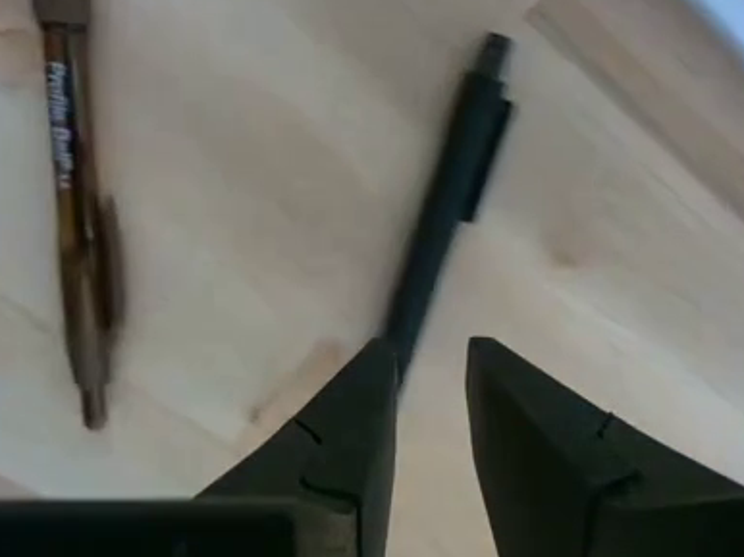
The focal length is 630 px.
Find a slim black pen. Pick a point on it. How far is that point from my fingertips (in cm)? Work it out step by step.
Where the fingertips would meet: at (446, 375), depth ≈ 10.9 cm
Slim black pen: at (444, 191), depth ≈ 14.7 cm
Forward = object depth - fingertip depth = 14.7 - 10.9 = 3.8 cm
Right of the fingertips ≈ 0.3 cm
Down from the fingertips ≈ -3.6 cm
Straight-line distance = sqrt(forward^2 + right^2 + down^2) = sqrt(3.8^2 + 0.3^2 + (-3.6)^2) = 5.2 cm
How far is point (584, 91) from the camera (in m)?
0.15
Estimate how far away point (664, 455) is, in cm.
6.7
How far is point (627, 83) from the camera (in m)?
0.15
